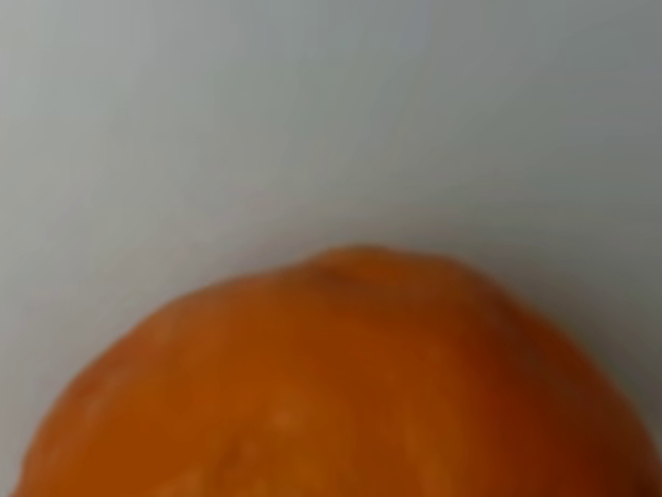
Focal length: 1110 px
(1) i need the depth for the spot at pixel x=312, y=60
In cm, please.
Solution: 14.7 centimeters.
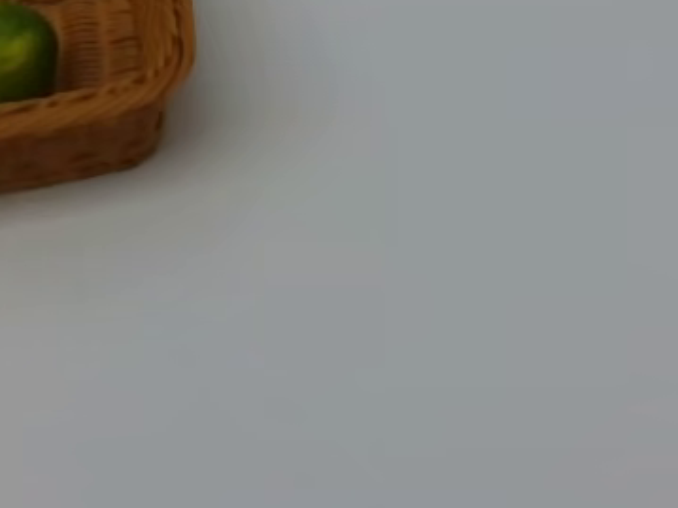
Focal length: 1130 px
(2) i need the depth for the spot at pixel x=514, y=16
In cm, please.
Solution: 61.3 centimeters.
